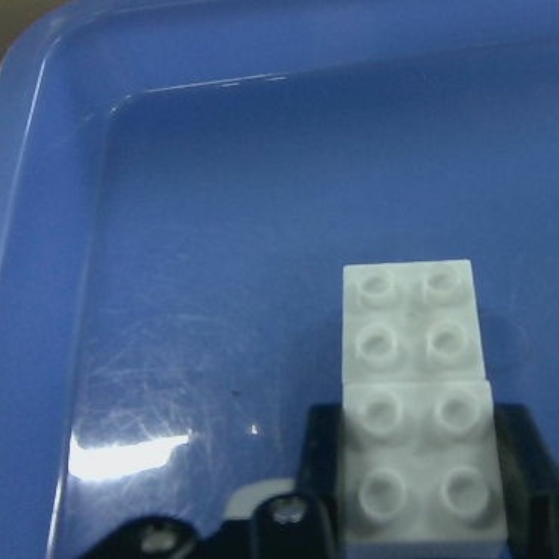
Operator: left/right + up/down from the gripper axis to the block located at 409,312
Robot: To line the gripper up with the block located at 409,312 in its own frame, it should move 0.1 cm left and 2.8 cm up.
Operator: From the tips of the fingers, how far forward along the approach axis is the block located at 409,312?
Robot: The approach-axis offset between the TCP and the block located at 409,312 is 1.4 cm.
